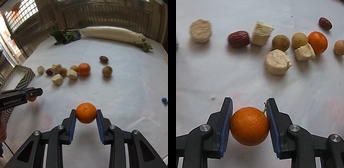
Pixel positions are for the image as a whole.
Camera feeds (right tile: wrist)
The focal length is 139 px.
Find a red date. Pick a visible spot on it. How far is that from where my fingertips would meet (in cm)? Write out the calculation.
Where the fingertips would meet: pixel (248, 105), depth ≈ 13.1 cm
Red date: pixel (238, 38), depth ≈ 16.2 cm
Ahead = object depth - fingertip depth = 16.2 - 13.1 = 3.1 cm
Right of the fingertips ≈ -1.1 cm
Down from the fingertips ≈ -7.1 cm
Total distance = √(ahead² + right² + down²) = √(3.1² + (-1.1)² + (-7.1)²) = 7.8 cm
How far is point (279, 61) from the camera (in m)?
0.157
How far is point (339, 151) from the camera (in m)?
0.052
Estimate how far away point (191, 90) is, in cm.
14.1
